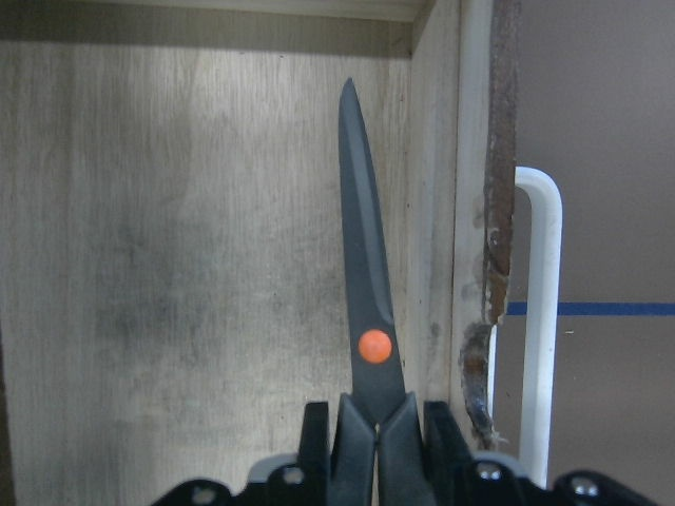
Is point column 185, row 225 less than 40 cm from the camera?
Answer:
Yes.
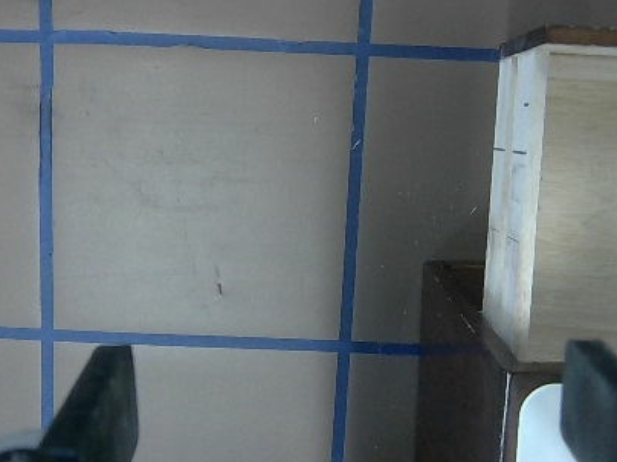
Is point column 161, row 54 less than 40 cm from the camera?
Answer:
No.
